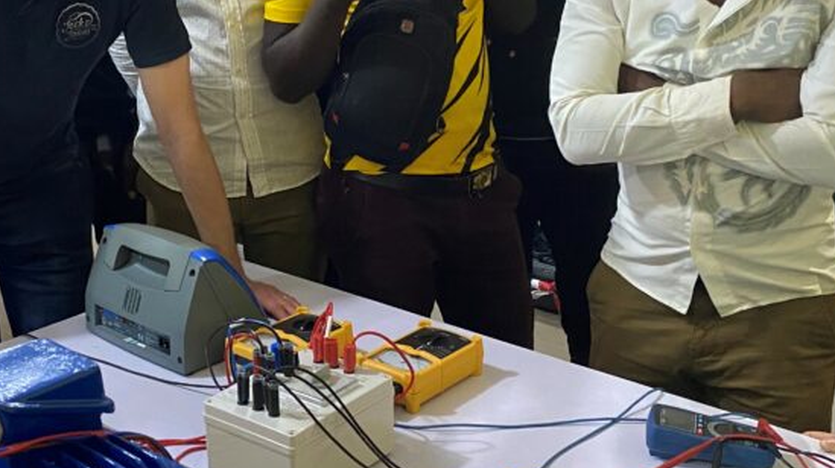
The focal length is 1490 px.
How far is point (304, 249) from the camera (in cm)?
282.4
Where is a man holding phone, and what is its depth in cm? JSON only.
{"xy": [406, 35], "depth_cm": 250.6}
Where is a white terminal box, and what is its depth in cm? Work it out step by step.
Position in the image: (298, 436)
Endpoints: (209, 465), (393, 409)
Apparent size = sqrt((393 - 209)^2 + (465 - 409)^2) = 192 px
Real size: about 24.2 cm
Distance from the camera = focal length * real size / apparent size = 1490 * 24.2 / 192 = 187.8 cm
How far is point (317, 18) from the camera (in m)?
2.456
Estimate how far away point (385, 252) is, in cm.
256.4
